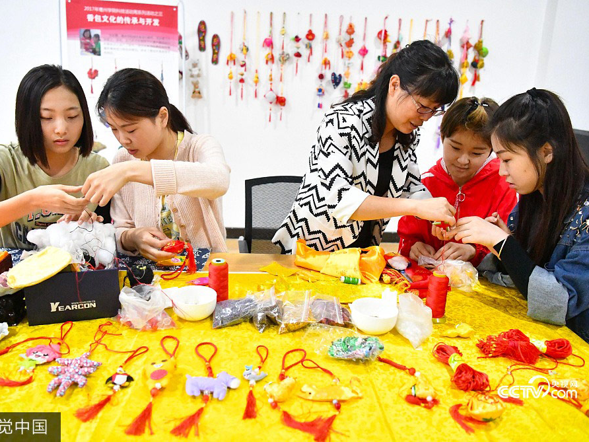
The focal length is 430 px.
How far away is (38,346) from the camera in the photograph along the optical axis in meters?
1.03

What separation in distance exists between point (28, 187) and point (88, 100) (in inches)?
83.6

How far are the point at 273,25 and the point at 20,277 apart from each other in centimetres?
307

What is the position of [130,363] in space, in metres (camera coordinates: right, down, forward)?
(-0.39, 0.34, 1.01)

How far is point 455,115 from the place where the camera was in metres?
1.77

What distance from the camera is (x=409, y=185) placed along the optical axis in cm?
190

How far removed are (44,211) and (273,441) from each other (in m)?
1.36

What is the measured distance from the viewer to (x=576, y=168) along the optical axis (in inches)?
53.0

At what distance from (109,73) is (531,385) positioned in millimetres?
3610

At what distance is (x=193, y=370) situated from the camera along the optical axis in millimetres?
995

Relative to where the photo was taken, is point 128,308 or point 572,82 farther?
point 572,82

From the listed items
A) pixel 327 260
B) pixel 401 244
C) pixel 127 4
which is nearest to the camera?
pixel 327 260

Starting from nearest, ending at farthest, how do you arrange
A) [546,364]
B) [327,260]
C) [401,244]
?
[546,364] → [327,260] → [401,244]

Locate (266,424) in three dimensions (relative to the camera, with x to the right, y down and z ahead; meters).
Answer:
(-0.06, 0.40, 0.85)

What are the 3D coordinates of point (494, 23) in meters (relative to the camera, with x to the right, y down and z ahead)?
(1.70, -1.68, 3.74)

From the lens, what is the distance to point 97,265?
4.38 feet

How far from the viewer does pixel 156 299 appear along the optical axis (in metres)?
1.20

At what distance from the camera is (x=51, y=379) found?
37.1 inches

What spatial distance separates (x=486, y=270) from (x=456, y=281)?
0.65ft

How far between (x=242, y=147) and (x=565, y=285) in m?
3.01

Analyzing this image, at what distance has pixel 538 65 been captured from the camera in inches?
152

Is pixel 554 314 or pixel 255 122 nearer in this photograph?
pixel 554 314

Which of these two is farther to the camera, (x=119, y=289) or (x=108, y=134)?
(x=108, y=134)
